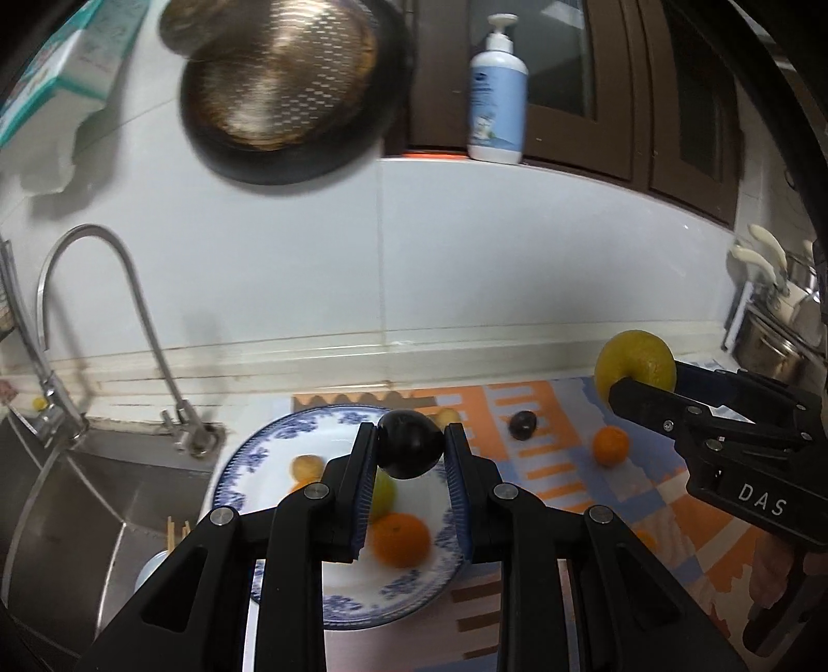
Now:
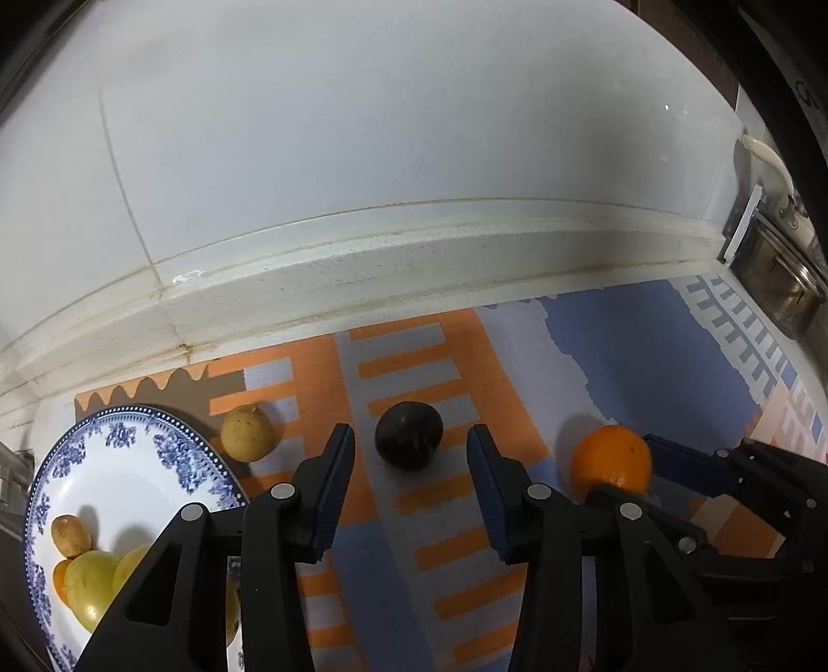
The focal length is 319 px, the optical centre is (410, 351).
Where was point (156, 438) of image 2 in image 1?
hidden
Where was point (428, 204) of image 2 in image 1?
[529, 325]
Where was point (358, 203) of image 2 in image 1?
[498, 322]
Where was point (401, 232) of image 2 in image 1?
[515, 338]
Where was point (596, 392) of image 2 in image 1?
[608, 421]
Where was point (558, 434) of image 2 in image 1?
[587, 436]
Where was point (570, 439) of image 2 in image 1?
[593, 438]
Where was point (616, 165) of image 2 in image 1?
[629, 297]
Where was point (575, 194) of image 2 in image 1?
[604, 318]
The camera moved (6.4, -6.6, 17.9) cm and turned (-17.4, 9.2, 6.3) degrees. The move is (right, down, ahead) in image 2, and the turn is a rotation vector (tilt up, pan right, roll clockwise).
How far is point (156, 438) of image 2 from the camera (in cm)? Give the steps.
Match in image 1: hidden, so can't triangulate
Estimated depth ~ 12.2 cm
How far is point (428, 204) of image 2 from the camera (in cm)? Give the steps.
Match in image 1: (529, 325)
Lens distortion: too large to triangulate
Estimated depth ~ 18.0 cm
